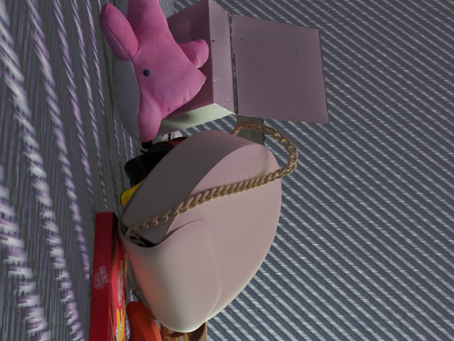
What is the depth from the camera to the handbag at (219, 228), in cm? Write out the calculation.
Edges: (283, 135), (142, 298)
Actual span across the view ≈ 24.8 cm
Span in the image = √((283 − 142)² + (298 − 135)²) = 216 px
Focal length ≈ 430 px
Distance = focal length × actual span / span in the image = 430 × 24.8 / 216 = 49.4 cm
